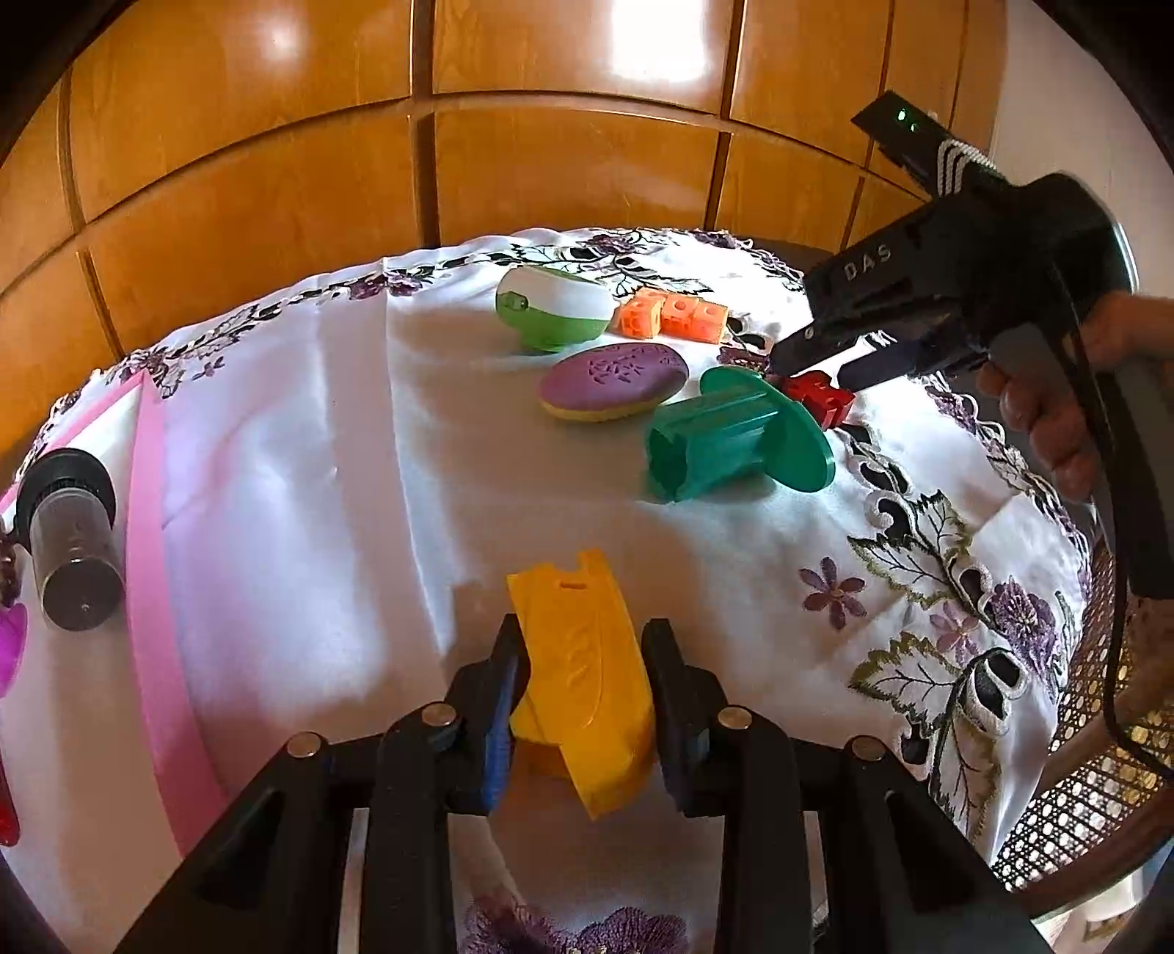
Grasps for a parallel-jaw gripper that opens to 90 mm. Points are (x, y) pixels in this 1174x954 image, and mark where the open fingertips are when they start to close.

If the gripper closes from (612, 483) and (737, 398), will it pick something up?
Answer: Yes

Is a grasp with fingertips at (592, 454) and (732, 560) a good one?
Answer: No

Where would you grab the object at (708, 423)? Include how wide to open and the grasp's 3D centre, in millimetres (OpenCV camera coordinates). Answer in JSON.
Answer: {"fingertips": [[649, 417], [779, 501]], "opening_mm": 65, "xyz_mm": [51, -22, 172]}

